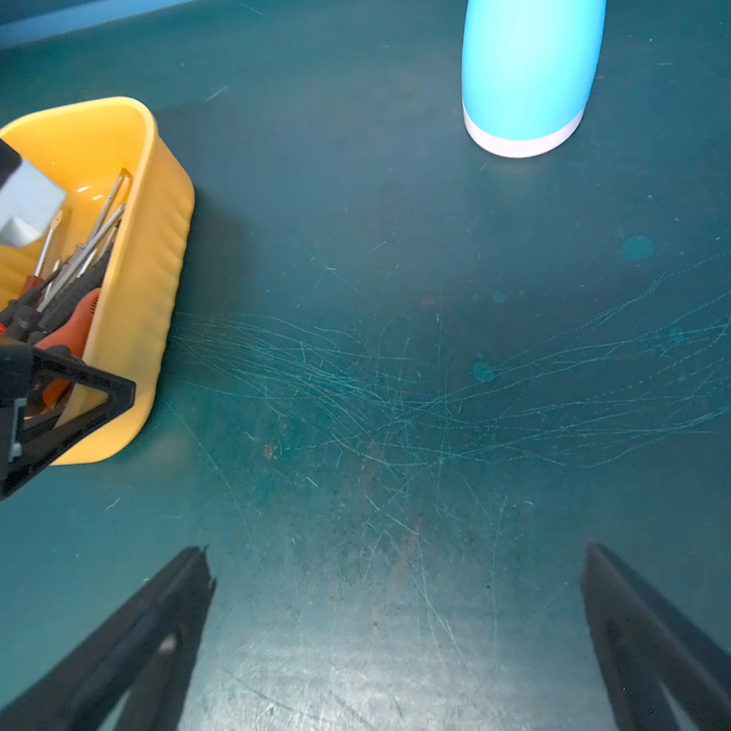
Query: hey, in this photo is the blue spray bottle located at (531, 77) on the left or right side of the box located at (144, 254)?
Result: Right.
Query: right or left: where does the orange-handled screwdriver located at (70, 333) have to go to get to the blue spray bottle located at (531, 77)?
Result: Right.
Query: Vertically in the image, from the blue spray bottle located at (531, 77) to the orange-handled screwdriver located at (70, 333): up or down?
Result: Down.
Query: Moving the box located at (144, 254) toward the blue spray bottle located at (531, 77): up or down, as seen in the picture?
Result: Up.
